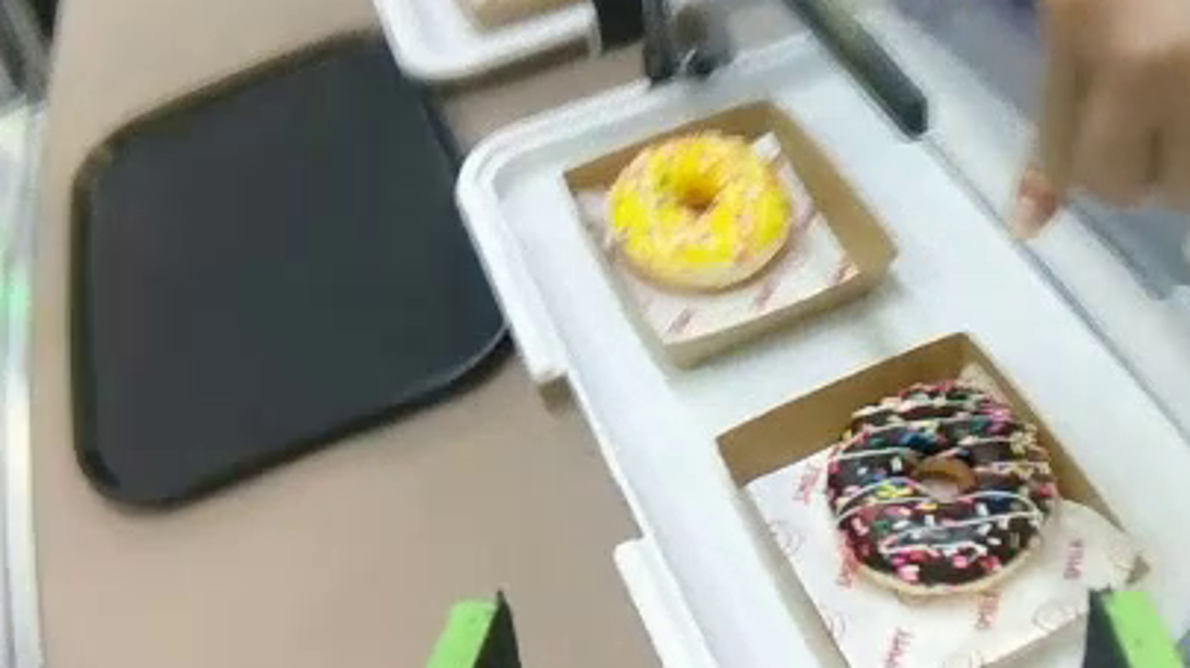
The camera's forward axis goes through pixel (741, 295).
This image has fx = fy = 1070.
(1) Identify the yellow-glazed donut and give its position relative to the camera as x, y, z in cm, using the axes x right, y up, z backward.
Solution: (-1.8, 4.6, -53.5)
